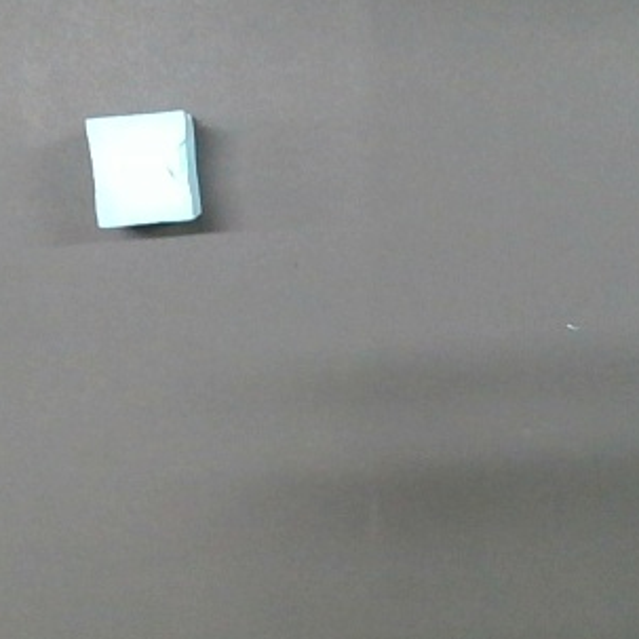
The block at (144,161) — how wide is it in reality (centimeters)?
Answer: approx. 5.9 cm
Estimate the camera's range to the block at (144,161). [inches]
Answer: approx. 18.8 in
